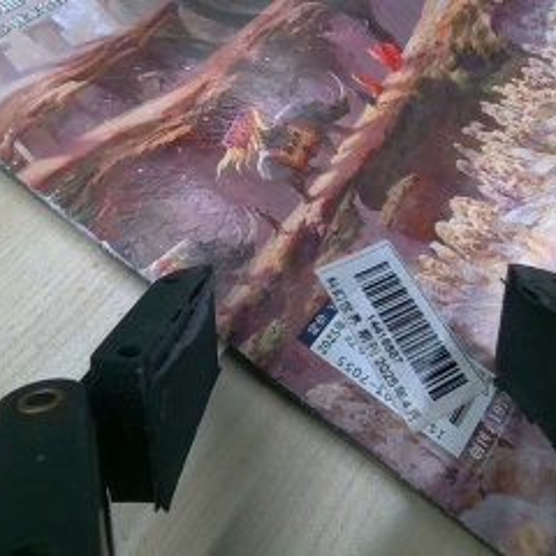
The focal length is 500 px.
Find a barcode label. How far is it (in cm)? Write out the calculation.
Location: (427, 374)
Opposite edges: (350, 257), (453, 411)
Span in the image = sqrt((453 - 350)**2 + (411 - 257)**2) = 185 px
Physical span ~ 4.1 cm
Depth = focal length * physical span / span in the image = 500 * 4.1 / 185 = 11.1 cm
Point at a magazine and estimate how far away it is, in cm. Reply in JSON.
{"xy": [360, 149], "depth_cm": 13.0}
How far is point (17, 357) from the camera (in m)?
0.11
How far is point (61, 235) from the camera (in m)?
0.12
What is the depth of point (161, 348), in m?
0.07
